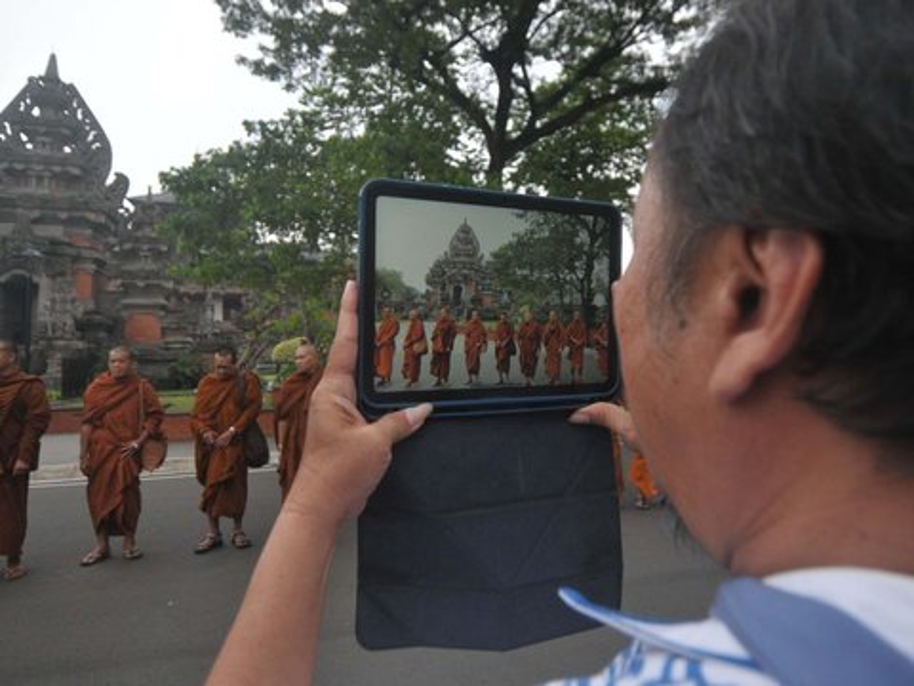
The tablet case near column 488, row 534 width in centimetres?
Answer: 23.1 centimetres.
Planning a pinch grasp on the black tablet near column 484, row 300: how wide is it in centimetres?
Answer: 24.5 centimetres.
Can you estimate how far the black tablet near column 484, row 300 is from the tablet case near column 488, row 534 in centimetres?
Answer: 23.1 centimetres.
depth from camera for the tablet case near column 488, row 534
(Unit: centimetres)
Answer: 87.1 centimetres.
